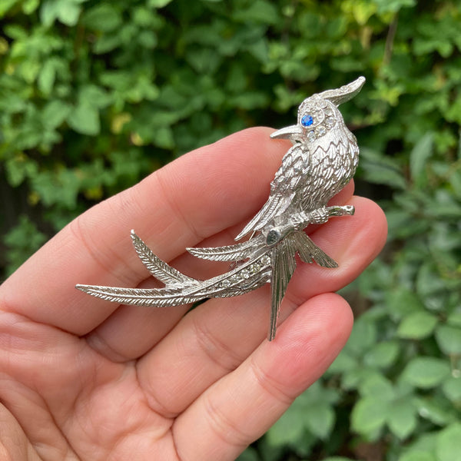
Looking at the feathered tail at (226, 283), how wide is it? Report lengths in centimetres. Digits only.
2.4
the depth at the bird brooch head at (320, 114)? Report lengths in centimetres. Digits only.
15.6
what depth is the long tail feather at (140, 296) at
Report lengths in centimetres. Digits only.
15.9
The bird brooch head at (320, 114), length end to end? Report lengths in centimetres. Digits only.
2.4
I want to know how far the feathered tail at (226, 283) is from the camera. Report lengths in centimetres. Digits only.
16.0
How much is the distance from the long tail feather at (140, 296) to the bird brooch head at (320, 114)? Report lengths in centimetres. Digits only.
5.8
